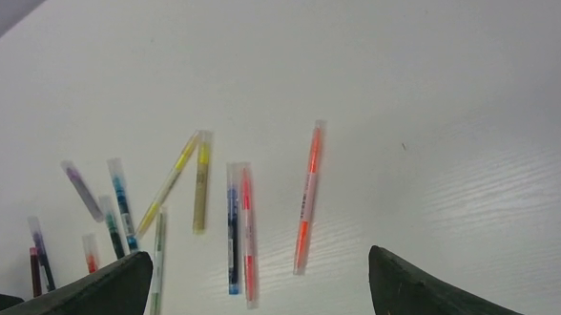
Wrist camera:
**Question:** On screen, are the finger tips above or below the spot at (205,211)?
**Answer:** The finger tips appear below the spot at (205,211) in the camera image.

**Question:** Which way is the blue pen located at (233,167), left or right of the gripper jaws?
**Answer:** Looks like left.

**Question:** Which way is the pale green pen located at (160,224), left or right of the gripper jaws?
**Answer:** Looks like left.

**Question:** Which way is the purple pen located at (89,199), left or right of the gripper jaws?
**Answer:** Looks like left.

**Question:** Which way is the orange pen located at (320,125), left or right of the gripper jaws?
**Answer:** Looks like right.

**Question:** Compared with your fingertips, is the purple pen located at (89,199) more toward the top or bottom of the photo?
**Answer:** The purple pen located at (89,199) is closer to the top edge than the fingertips.

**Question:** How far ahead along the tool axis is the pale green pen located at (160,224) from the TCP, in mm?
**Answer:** Looks like 191 mm.

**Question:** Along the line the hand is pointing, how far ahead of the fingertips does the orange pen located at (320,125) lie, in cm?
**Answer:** Still 22.4 cm.

